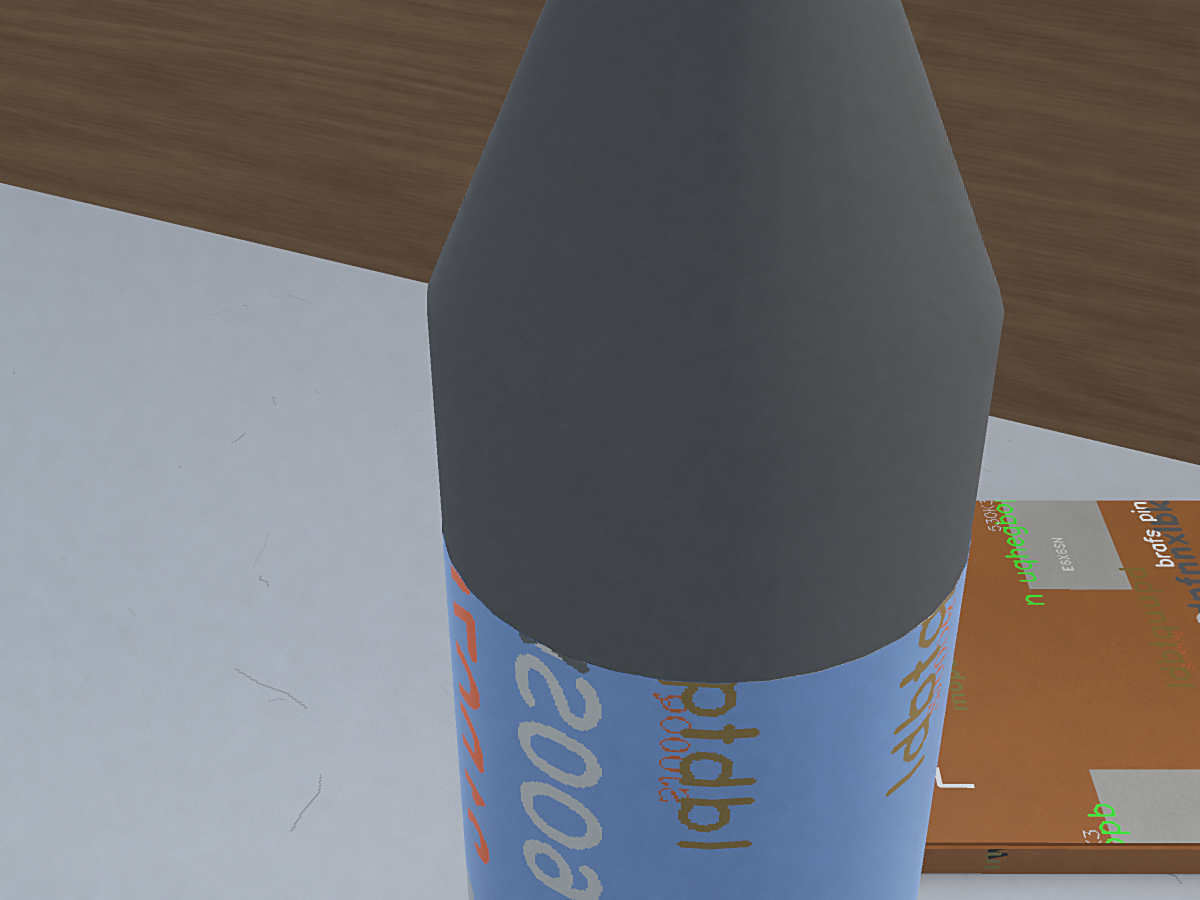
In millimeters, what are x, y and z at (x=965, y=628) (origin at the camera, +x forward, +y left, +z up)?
(436, -96, -47)

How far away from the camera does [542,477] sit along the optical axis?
7.92 inches

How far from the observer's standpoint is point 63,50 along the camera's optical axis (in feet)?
3.449

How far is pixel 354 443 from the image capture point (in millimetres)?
526

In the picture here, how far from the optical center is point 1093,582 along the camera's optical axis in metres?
0.451

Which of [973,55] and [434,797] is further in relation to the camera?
[973,55]

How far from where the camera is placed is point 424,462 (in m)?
0.517

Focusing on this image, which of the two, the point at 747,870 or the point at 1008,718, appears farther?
the point at 1008,718

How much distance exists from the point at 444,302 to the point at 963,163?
0.657 m

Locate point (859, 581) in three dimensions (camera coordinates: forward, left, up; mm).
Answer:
(206, -32, -16)

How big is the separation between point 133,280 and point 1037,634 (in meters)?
0.358

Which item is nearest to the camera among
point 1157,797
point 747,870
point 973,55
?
point 747,870

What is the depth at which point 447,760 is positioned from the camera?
0.409 meters

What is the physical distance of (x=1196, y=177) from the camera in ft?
2.547

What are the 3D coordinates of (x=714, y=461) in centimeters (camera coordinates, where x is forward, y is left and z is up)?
(19.1, -1.3, -0.1)

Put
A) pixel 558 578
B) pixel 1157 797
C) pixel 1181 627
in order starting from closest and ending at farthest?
pixel 558 578 → pixel 1157 797 → pixel 1181 627

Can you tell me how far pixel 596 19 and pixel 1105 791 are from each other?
0.265 meters

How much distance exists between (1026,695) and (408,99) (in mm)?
636

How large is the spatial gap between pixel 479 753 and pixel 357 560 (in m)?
0.239

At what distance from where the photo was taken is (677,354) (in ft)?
0.618

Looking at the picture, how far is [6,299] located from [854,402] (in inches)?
19.01

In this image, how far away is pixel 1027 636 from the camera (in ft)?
1.420

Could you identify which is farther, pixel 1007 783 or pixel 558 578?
pixel 1007 783
